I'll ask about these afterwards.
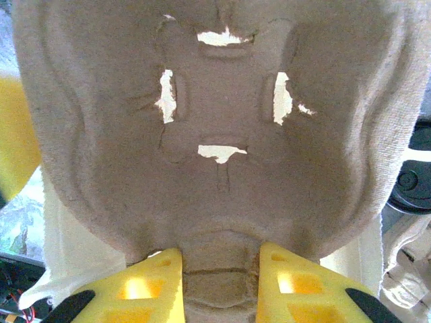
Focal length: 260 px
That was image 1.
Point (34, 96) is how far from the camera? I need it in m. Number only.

0.068

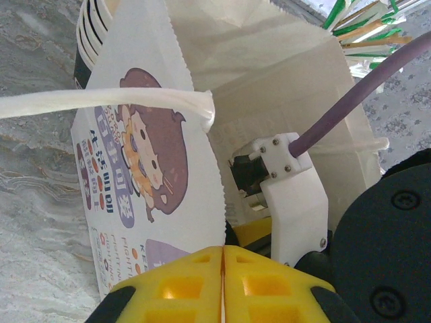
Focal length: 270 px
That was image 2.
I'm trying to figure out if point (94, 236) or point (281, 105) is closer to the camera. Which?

point (281, 105)

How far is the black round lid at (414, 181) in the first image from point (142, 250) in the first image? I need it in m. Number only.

0.244

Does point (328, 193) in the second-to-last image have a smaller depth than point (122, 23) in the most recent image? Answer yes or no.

yes

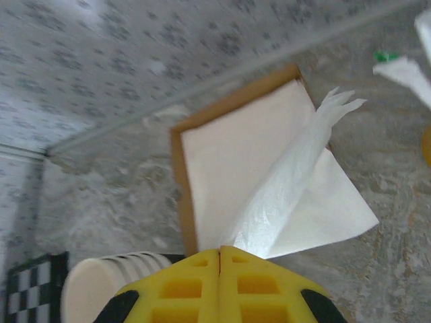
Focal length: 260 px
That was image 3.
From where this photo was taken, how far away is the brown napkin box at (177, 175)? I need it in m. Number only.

0.399

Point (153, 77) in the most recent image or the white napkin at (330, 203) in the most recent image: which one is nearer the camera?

white napkin at (330, 203) in the most recent image

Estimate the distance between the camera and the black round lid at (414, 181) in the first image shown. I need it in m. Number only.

0.229

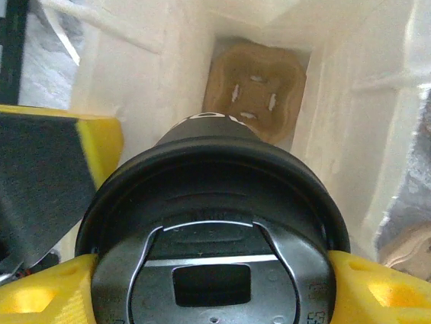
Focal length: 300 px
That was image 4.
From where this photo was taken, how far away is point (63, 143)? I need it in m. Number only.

0.109

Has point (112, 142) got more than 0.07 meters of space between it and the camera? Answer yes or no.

yes

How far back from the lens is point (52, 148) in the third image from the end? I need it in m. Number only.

0.296

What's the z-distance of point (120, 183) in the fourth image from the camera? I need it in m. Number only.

0.085

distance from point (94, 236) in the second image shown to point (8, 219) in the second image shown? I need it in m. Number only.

0.085

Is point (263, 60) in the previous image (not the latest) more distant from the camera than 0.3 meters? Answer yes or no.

yes

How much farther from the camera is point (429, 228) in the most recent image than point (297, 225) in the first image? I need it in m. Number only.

0.226

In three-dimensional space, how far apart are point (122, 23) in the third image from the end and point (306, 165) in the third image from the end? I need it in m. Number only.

0.117

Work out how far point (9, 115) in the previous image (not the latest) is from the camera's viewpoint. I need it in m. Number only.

0.578

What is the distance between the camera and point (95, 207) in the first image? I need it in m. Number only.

0.083

